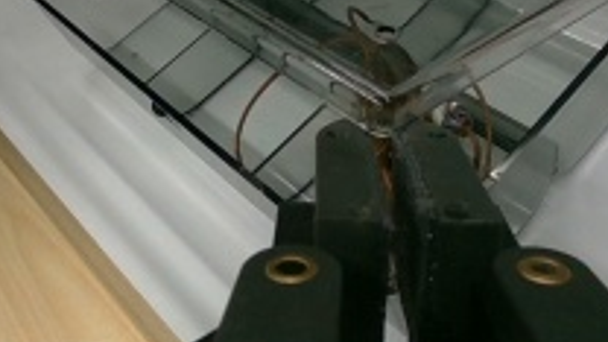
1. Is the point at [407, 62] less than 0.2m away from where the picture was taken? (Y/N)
Y
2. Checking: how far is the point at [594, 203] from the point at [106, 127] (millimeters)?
Just about 174mm.
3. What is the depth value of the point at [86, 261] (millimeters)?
239mm.
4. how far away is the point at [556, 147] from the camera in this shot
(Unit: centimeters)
The depth is 16.0cm.
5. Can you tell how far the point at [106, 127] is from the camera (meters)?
I'd estimate 0.246m.
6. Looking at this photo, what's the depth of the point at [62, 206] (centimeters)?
About 23.3cm from the camera.
